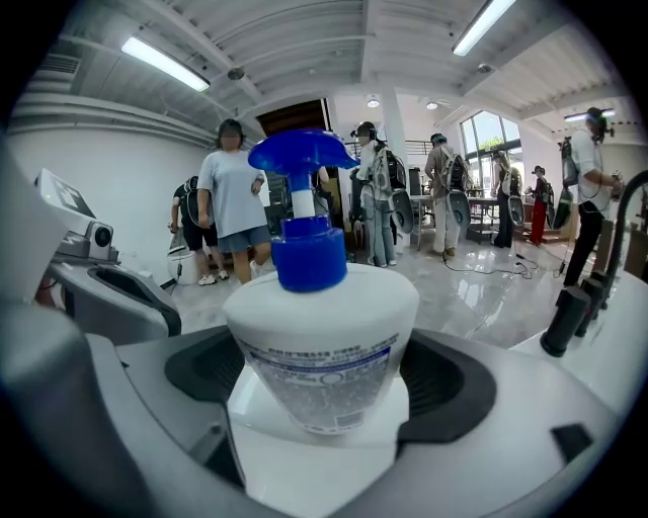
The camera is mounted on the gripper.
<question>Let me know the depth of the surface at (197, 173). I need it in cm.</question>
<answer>242.6</answer>
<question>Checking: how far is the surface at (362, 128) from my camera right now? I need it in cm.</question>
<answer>138.6</answer>
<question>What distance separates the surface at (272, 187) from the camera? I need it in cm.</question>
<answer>258.3</answer>
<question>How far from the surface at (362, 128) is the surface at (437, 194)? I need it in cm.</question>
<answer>123.4</answer>
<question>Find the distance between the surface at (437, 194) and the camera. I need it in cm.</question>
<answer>162.9</answer>
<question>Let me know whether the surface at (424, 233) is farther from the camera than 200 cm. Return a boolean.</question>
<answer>true</answer>
